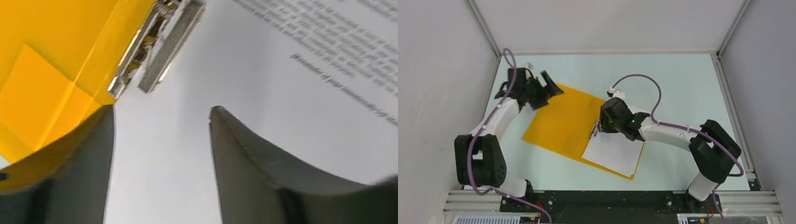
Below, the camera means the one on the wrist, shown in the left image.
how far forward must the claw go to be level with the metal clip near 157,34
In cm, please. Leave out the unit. 8.4
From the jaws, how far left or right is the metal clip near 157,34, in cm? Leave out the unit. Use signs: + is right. -0.4
